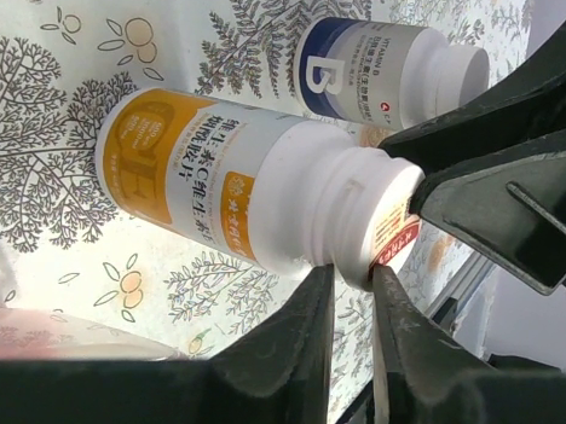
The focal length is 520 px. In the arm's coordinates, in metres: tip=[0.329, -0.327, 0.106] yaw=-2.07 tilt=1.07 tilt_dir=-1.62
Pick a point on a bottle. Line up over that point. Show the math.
Bottle: at (246, 176)
Where the gripper would land: (124, 195)
Error right in the picture ≈ -0.005 m, after correcting for the viewing angle (in raw pixels, the point is right of the landing spot)
Error up in the picture ≈ 0.026 m
Picture right, in the arm's axes = (cos(yaw), sin(yaw)) = (cos(-2.07), sin(-2.07)) = (-0.479, -0.878)
Picture up, in the arm's axes = (-sin(yaw), cos(yaw)) = (0.878, -0.479)
Move = error right × picture right + error up × picture up = -0.005 × (-0.479, -0.878) + 0.026 × (0.878, -0.479) = (0.025, -0.008) m
Target = tip + move = (0.329, -0.327) + (0.025, -0.008) = (0.354, -0.335) m
Length of the move = √(0.025² + (-0.008)²) = 0.026 m
Lined up before moving (within 0.02 m)? 0.026 ≥ 0.02, so no
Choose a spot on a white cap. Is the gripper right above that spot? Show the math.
White cap: at (462, 62)
Where the gripper would land: (124, 195)
Error right in the picture ≈ 0.115 m
Error up in the picture ≈ 0.039 m
Picture right, in the arm's axes = (cos(yaw), sin(yaw)) = (cos(-2.07), sin(-2.07)) = (-0.479, -0.878)
Picture up, in the arm's axes = (-sin(yaw), cos(yaw)) = (0.878, -0.479)
Move = error right × picture right + error up × picture up = 0.115 × (-0.479, -0.878) + 0.039 × (0.878, -0.479) = (-0.021, -0.120) m
Target = tip + move = (0.329, -0.327) + (-0.021, -0.120) = (0.308, -0.447) m
Length of the move = √((-0.021)² + (-0.120)²) = 0.122 m
Lined up (within 0.02 m)? 0.122 ≥ 0.02, so no
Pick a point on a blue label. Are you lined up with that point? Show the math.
Blue label: at (330, 28)
Where the gripper would land: (124, 195)
Error right in the picture ≈ 0.115 m
Error up in the picture ≈ 0.048 m
Picture right, in the arm's axes = (cos(yaw), sin(yaw)) = (cos(-2.07), sin(-2.07)) = (-0.479, -0.878)
Picture up, in the arm's axes = (-sin(yaw), cos(yaw)) = (0.878, -0.479)
Move = error right × picture right + error up × picture up = 0.115 × (-0.479, -0.878) + 0.048 × (0.878, -0.479) = (-0.013, -0.124) m
Target = tip + move = (0.329, -0.327) + (-0.013, -0.124) = (0.316, -0.451) m
Length of the move = √((-0.013)² + (-0.124)²) = 0.125 m
Lined up (within 0.02 m)? 0.125 ≥ 0.02, so no
